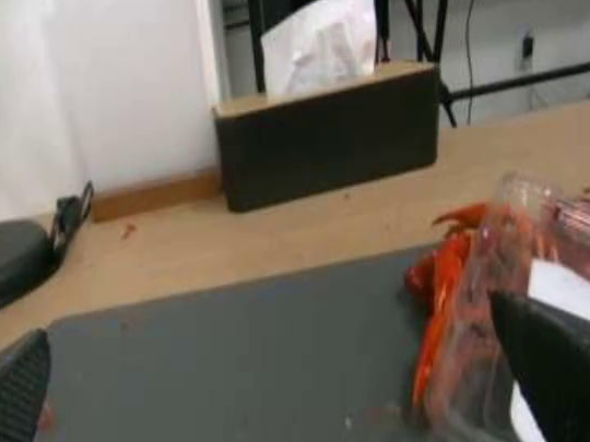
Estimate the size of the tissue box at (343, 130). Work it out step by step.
Real size ≈ 22.6 cm
Endpoints: (221, 159), (439, 108)
Size in the image = sqrt((439 - 221)^2 + (159 - 108)^2) = 224 px
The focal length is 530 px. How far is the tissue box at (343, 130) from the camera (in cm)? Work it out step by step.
Distance = focal length * real size / size in the image = 530 * 22.6 / 224 = 53.5 cm
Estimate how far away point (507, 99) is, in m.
2.600
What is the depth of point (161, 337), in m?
0.396
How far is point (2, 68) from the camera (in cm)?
61.7
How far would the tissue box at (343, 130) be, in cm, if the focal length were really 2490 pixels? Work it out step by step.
Distance = focal length * real size / size in the image = 2490 * 22.6 / 224 = 251.2 cm
